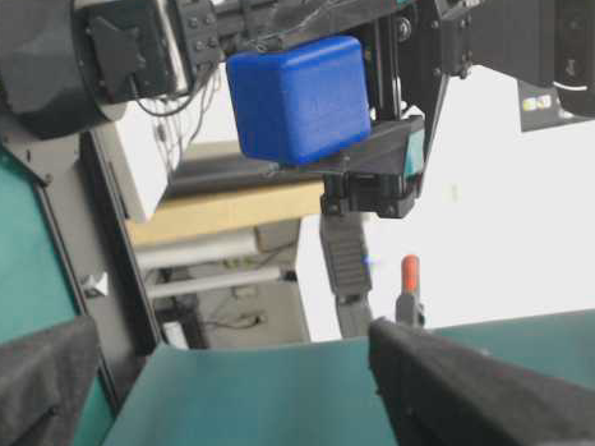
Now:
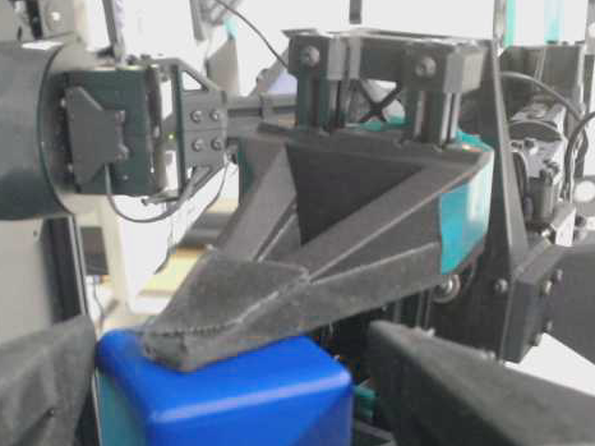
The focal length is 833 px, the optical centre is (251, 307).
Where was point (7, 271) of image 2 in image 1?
[60, 186]
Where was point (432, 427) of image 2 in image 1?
on the gripper
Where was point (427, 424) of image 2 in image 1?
on the gripper
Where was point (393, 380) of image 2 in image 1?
on the gripper
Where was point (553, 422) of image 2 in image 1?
on the gripper
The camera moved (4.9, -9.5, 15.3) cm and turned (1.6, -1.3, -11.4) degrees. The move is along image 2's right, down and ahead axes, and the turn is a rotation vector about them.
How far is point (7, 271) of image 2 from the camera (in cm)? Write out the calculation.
Match in image 1: (60, 186)
Lens distortion: small
Corrected for the turn = (60, 186) rotated by (-1.6, 1.3, 11.4) degrees = (106, 177)
Parallax in x = 106 - 7 = 99 px
Pixels from centre = 106 - 251 = -145 px
Depth = (focal length * move right - pixels from centre * move ahead) / parallax = (833 * 4.9 - (-145) * 15.3) / 99 = (4081.7 - (-2218.5)) / 99 = 6300.2 / 99 = 63.6 cm
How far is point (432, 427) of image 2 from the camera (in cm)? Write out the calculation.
Match in image 1: it moves with the camera, so can't triangulate
Estimated depth ≈ 12.4 cm
